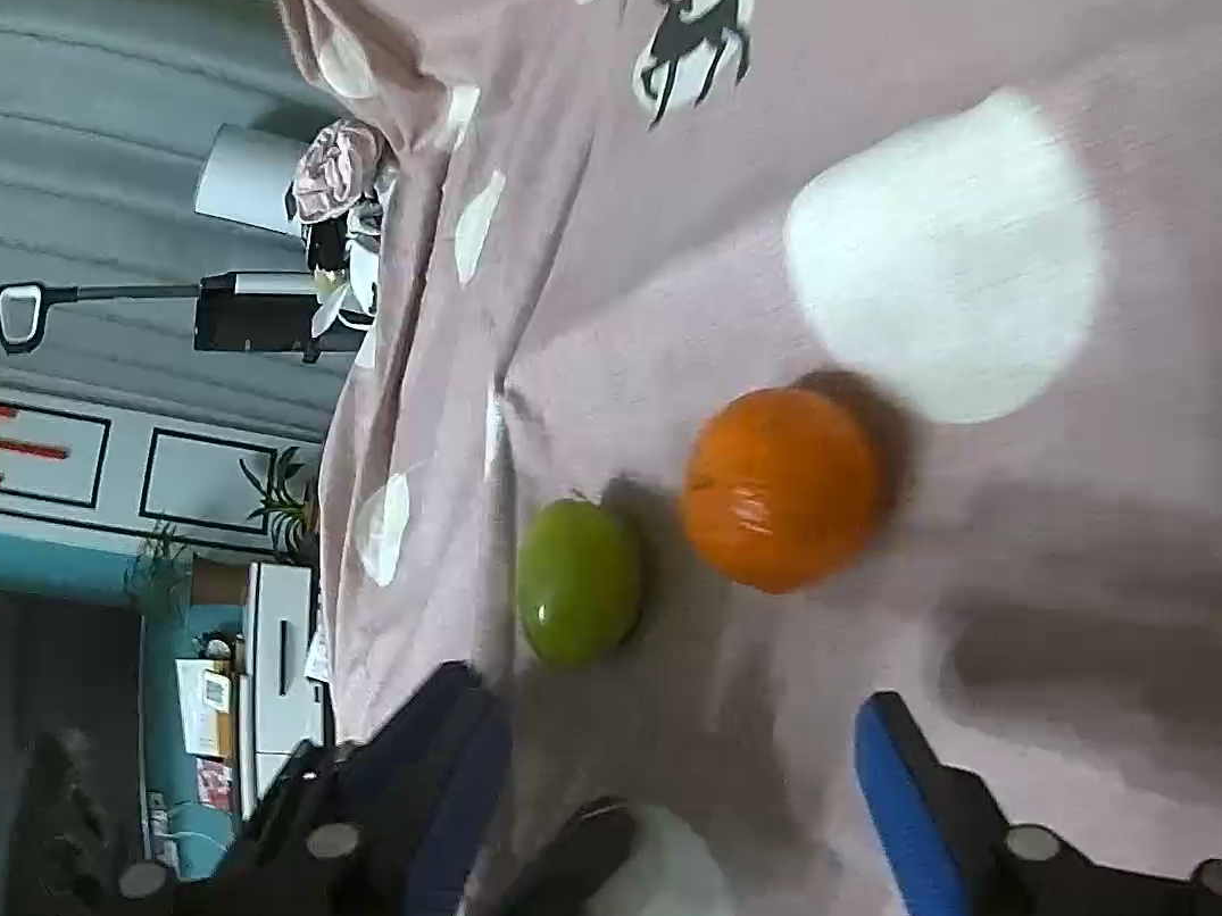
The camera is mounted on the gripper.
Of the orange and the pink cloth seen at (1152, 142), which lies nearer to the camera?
The pink cloth
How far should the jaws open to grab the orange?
4.0 cm
